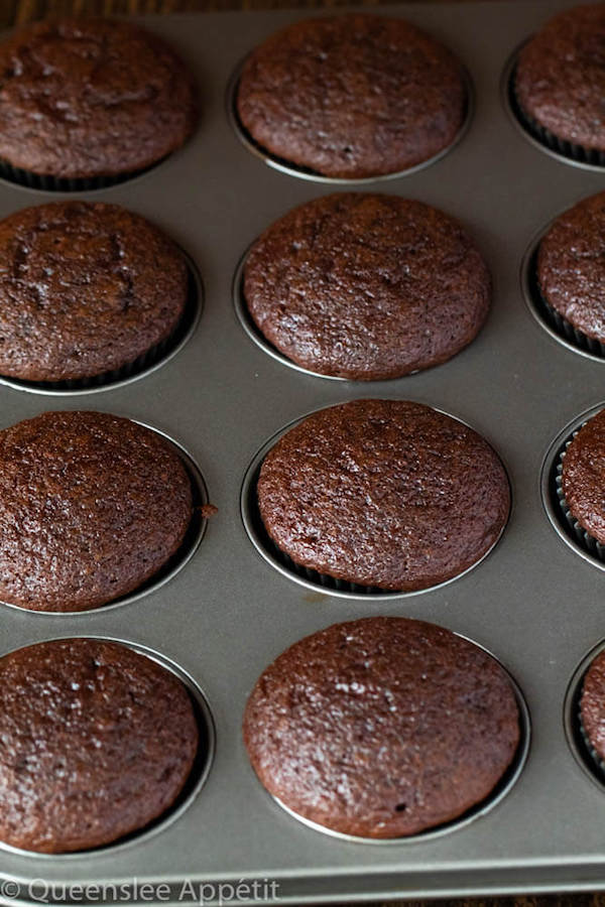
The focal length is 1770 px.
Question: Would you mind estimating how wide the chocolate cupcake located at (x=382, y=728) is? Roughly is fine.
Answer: 7 cm

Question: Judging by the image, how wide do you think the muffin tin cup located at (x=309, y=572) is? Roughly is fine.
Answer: 6 cm

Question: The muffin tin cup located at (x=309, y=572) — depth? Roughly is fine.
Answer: 46 cm

